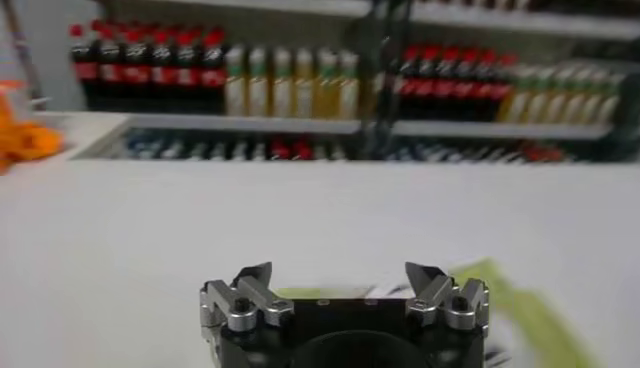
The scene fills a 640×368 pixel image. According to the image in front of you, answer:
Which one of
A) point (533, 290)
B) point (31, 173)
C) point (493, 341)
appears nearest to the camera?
point (493, 341)

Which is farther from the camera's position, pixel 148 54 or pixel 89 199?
pixel 148 54

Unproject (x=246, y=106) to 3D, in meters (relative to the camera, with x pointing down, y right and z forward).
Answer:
(-0.265, -0.236, 1.058)

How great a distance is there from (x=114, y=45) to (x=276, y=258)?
0.931 metres

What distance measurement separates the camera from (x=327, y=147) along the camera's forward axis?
1318mm

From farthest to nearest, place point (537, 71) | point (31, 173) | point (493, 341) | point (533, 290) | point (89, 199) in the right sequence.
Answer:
point (537, 71) → point (31, 173) → point (89, 199) → point (533, 290) → point (493, 341)

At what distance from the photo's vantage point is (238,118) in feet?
3.450

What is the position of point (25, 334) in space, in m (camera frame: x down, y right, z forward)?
(0.117, -0.238, 0.264)

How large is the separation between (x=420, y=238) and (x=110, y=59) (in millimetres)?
1003

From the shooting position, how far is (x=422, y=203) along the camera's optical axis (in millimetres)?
504

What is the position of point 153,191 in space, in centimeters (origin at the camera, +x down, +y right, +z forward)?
(0.3, -24.0, 47.4)

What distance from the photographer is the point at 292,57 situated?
3.515 ft

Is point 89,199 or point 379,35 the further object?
point 379,35

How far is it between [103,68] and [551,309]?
116.8 cm

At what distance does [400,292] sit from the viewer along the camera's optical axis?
0.338m

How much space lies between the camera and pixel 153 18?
1175 millimetres

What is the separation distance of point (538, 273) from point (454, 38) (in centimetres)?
122.8

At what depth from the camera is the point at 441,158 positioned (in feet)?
4.138

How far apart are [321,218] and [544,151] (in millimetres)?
1275

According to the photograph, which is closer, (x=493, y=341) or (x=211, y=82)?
(x=493, y=341)

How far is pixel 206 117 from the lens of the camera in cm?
103.1

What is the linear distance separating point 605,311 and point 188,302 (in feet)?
1.367

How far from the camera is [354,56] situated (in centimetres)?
108.1
